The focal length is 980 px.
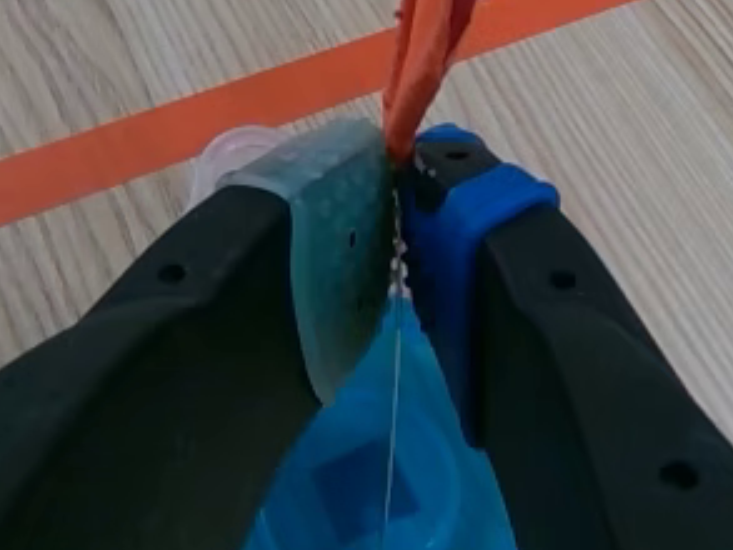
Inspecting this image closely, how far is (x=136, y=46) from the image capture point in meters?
0.298

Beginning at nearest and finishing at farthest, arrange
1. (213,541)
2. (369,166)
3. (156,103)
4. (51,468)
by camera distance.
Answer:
(51,468), (213,541), (369,166), (156,103)

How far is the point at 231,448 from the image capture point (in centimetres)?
9.8

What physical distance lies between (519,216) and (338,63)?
20.5cm

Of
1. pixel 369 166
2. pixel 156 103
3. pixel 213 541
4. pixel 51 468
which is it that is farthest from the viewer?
pixel 156 103

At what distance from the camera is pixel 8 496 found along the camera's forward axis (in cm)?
6.8

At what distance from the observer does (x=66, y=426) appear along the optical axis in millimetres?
74

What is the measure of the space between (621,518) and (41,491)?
39 millimetres

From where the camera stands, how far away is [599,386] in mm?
75

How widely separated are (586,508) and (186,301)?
0.039 meters

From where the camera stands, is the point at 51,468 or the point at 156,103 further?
the point at 156,103

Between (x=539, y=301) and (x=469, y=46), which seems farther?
(x=469, y=46)

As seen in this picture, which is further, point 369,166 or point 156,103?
point 156,103

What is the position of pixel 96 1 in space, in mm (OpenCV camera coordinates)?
(-83, -84, 304)

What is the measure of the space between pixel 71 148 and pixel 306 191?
0.194 metres

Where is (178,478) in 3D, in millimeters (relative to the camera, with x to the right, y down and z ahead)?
(-16, 17, 89)

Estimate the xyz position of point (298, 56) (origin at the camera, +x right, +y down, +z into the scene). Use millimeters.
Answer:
(-21, -67, 300)

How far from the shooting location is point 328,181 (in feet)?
0.364

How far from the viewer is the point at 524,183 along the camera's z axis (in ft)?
0.351

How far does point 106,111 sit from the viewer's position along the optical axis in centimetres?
28.9

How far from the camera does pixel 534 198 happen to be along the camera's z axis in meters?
0.105

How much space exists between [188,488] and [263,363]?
1.6 centimetres

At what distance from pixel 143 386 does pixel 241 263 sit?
0.017 meters
